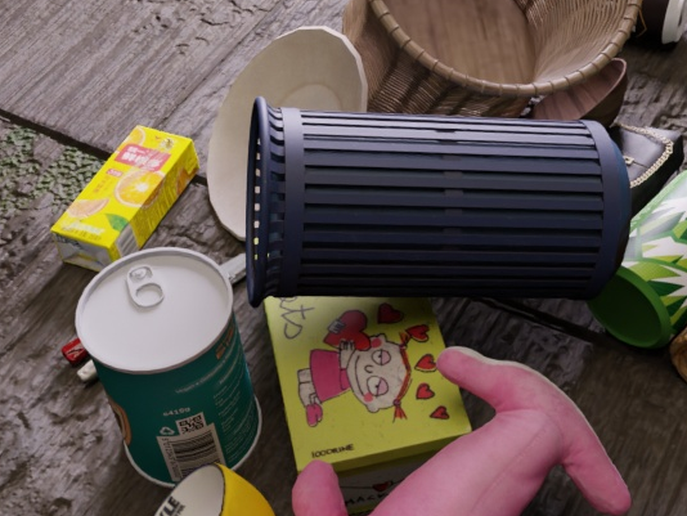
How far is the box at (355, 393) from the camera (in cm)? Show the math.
Edge pixels: (361, 297), (361, 515)
True size ≈ 15.8 cm
Size in pixels = 515 - 297 = 218 px
Focal length ≈ 1180 px
Distance = focal length * true size / size in pixels = 1180 * 15.8 / 218 = 85.5 cm
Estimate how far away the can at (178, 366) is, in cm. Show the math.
Edge pixels: (138, 251), (203, 466)
True size ≈ 15.3 cm
Size in pixels = sqrt((203 - 138)^2 + (466 - 251)^2) = 225 px
Distance = focal length * true size / size in pixels = 1180 * 15.3 / 225 = 80.2 cm
